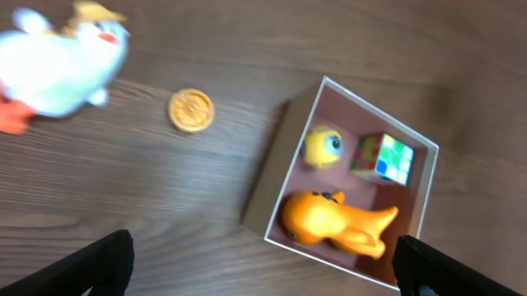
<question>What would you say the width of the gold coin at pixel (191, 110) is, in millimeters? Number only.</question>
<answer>53</answer>
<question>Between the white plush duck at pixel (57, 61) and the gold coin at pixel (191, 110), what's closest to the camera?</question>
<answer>white plush duck</answer>
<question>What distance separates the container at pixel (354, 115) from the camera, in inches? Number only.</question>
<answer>14.0</answer>
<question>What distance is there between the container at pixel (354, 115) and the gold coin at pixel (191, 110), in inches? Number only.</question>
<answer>8.3</answer>
